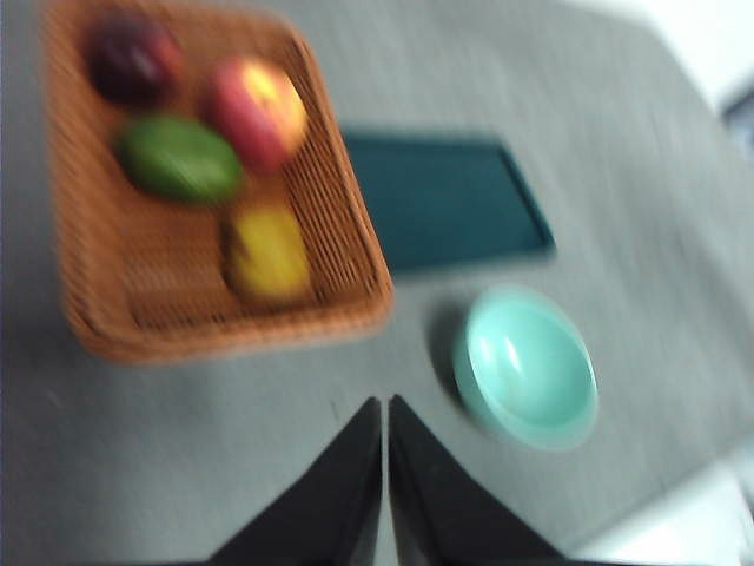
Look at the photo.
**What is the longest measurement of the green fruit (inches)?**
3.4

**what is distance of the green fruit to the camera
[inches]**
14.1

